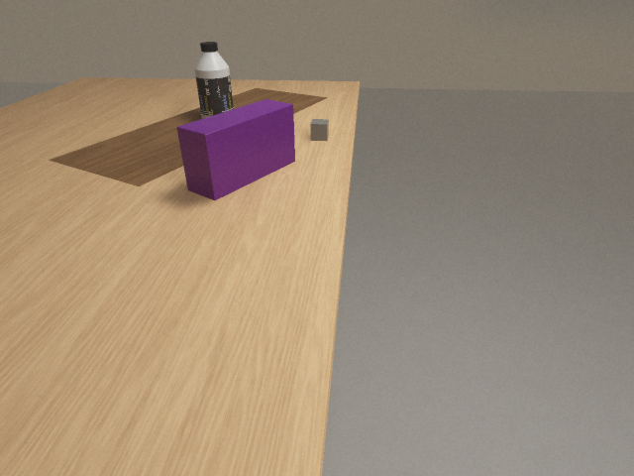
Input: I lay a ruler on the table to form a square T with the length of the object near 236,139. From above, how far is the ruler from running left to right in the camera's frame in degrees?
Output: 37
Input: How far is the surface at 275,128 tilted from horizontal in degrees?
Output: 90
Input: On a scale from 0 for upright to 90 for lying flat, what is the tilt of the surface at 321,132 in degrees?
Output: 0
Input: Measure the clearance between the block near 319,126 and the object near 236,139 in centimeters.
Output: 9.0
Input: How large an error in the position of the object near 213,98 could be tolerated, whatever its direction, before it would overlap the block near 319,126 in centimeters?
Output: 18.0
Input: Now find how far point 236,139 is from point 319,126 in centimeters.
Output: 21.8
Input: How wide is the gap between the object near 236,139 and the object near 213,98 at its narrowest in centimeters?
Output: 19.6
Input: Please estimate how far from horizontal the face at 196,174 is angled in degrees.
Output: 90
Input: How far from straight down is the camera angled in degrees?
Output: 58
